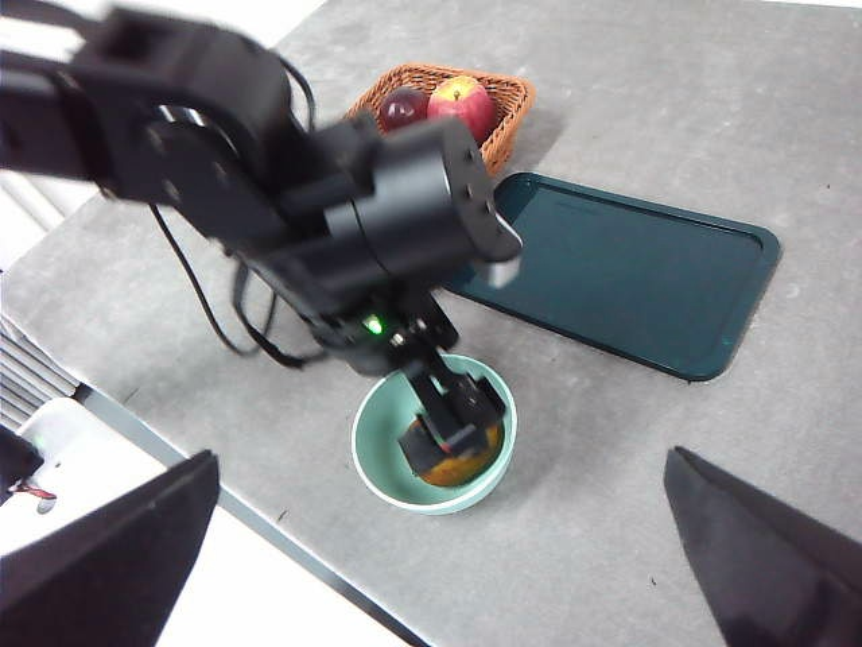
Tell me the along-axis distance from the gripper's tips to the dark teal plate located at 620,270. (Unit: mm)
411 millimeters

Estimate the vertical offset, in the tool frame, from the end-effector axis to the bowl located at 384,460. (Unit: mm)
down 187 millimeters

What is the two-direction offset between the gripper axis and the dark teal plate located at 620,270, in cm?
right 15.7 centimeters / down 7.9 centimeters

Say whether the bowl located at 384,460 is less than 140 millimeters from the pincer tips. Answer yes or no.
no

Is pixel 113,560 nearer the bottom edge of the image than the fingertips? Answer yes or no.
yes

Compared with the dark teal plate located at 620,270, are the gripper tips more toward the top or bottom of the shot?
bottom

